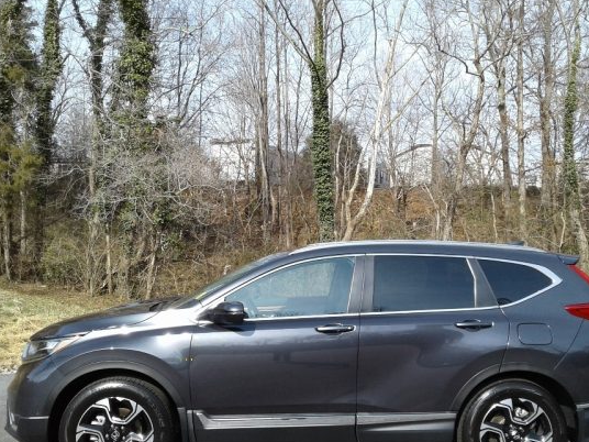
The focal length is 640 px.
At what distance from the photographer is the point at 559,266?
4.86 meters

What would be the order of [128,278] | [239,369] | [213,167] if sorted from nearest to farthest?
1. [239,369]
2. [128,278]
3. [213,167]

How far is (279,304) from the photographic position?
469 cm

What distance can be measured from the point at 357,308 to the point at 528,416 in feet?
4.67

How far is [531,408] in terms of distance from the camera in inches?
177

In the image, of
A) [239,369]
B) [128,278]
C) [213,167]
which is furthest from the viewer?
[213,167]

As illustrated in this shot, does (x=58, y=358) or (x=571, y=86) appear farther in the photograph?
(x=571, y=86)

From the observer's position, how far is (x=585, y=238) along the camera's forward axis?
924 inches

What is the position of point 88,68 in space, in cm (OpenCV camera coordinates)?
(-709, -524, 2245)

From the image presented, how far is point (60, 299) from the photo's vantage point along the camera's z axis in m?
20.5

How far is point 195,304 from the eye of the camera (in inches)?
185

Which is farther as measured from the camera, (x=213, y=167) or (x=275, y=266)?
(x=213, y=167)

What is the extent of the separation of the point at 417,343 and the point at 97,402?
226 cm

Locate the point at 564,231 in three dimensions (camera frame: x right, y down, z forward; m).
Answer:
(10.12, 0.39, 23.82)

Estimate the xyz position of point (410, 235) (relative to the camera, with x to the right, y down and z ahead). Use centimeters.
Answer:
(476, 61, 2622)

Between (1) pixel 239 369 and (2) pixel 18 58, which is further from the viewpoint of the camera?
(2) pixel 18 58

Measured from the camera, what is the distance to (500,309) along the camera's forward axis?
4.63 meters

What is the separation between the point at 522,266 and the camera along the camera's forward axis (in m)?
4.84

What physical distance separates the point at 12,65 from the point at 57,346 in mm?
22474

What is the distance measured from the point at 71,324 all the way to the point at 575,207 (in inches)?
893

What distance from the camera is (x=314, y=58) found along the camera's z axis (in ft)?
65.9

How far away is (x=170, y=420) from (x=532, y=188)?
91.9 ft

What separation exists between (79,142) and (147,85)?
3.94 m
